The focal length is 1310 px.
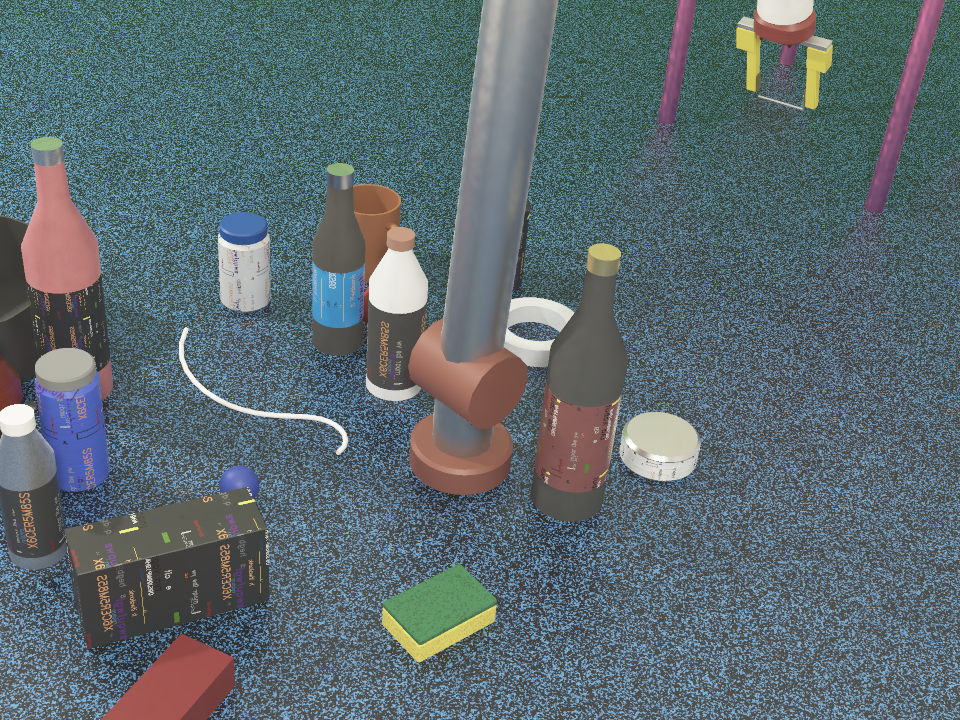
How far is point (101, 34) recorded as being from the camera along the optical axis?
2.25 metres

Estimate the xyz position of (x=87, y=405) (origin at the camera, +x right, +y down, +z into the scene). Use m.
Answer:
(-0.380, 0.044, 1.268)

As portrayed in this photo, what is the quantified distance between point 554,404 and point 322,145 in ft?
2.80

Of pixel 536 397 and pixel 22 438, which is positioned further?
pixel 536 397

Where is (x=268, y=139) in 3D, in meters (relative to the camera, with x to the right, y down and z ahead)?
(-0.320, -0.334, 1.984)

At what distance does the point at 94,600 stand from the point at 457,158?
1035 mm

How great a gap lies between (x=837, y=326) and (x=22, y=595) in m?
1.04

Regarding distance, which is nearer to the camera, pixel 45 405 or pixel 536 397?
pixel 45 405

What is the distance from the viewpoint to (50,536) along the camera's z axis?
122.4 centimetres

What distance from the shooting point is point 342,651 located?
118.6 centimetres

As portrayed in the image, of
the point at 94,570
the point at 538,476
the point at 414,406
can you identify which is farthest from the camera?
the point at 414,406

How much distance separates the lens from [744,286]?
174.8 cm

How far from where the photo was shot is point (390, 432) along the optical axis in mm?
1443

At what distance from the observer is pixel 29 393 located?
1.45 metres

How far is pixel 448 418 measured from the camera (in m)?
1.34

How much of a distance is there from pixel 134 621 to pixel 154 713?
12.1cm

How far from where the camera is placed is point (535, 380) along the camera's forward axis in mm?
1541

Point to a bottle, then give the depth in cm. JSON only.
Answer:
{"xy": [64, 268], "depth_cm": 133.1}
